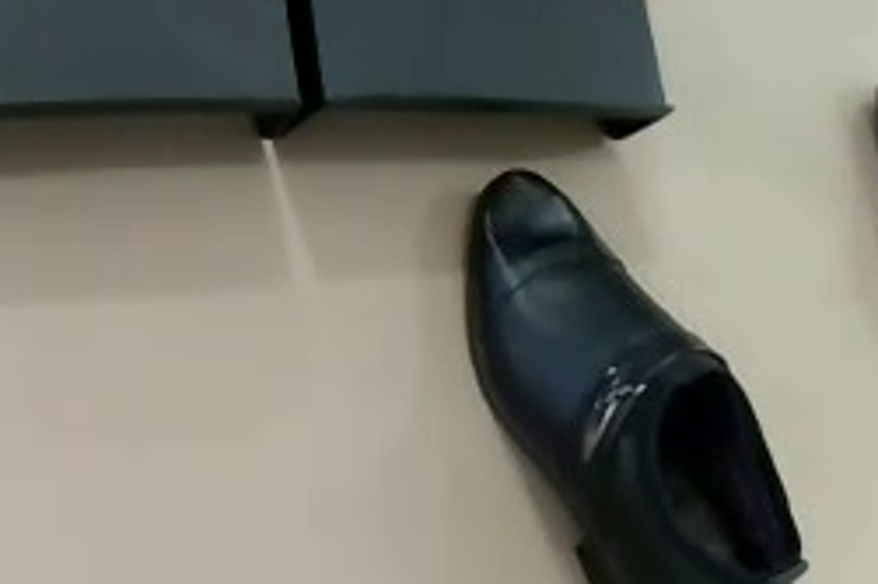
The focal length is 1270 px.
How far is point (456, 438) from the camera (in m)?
0.623
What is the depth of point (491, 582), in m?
0.598
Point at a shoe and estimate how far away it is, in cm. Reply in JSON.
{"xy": [627, 414], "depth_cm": 57.1}
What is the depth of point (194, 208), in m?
0.602
